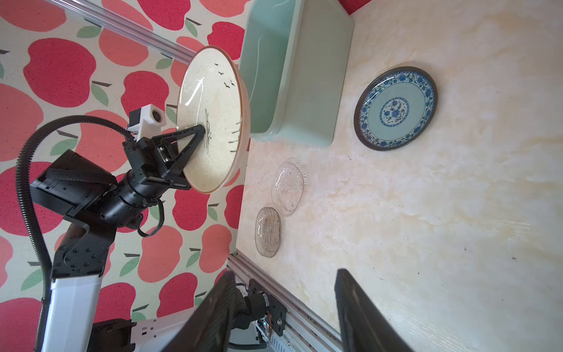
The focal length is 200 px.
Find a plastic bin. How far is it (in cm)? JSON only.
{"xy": [298, 35], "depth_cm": 36.0}
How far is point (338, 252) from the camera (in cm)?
43.7
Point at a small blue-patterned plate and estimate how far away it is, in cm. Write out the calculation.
Position in the image: (396, 106)
Edges: (370, 83), (420, 133)
Size in the image = √((420 − 370)² + (133 − 83)²) = 71 px
Real size ≈ 14.2 cm
Distance = focal length × real size / size in the image = 200 × 14.2 / 71 = 40.0 cm
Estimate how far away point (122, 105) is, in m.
0.65
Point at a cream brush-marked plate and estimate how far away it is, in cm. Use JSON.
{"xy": [214, 105], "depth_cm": 29.3}
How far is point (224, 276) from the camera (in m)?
0.09
